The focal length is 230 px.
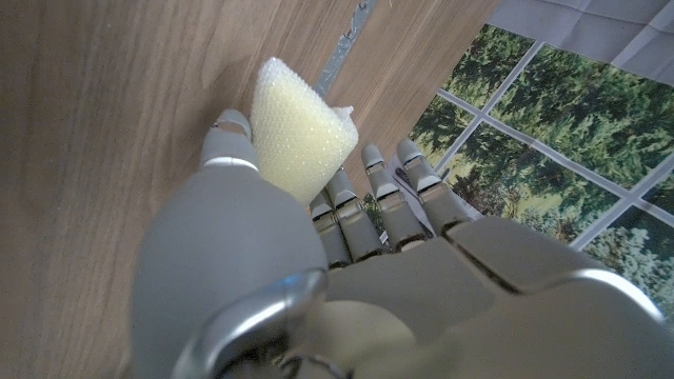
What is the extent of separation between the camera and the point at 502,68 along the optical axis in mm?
366

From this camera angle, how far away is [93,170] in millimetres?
143

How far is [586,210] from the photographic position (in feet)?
0.989

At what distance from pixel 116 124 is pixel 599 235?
49.6cm

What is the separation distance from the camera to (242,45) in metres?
0.157

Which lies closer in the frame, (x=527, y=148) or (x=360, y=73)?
(x=360, y=73)

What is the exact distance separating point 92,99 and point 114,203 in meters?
0.069

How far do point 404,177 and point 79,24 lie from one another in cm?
41.4

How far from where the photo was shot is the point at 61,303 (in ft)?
0.593

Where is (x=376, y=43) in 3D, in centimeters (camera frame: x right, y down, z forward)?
(4.6, -14.4, 24.2)

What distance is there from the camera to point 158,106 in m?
0.146

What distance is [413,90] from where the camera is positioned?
1.155 ft

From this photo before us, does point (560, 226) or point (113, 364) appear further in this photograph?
point (560, 226)

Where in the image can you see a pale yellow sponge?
(298, 128)

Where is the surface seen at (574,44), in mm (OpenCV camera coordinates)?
(333, -190, 322)

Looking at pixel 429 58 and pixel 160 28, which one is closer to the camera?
pixel 160 28

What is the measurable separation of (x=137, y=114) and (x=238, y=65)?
6.8 cm

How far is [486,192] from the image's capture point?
0.362 metres
